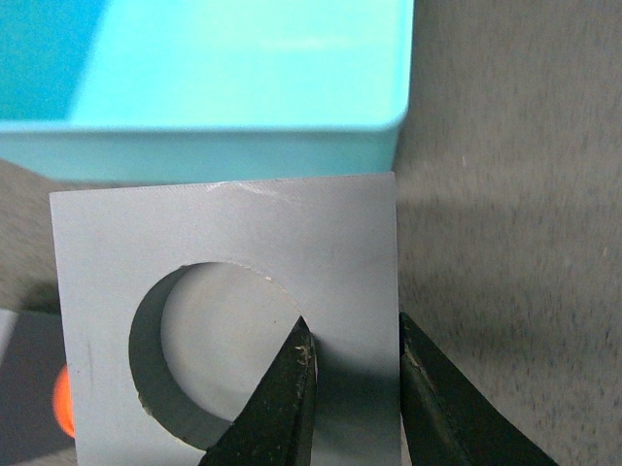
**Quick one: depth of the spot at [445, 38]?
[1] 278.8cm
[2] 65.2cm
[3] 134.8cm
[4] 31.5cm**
[4]

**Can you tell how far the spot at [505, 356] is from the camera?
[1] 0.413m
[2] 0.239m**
[2]

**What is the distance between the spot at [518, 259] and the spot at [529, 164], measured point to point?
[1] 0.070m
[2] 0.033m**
[1]

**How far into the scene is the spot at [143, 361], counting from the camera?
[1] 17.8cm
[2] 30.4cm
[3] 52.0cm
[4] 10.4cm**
[4]

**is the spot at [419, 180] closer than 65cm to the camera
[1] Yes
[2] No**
[1]

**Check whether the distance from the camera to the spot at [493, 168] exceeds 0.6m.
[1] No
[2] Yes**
[1]

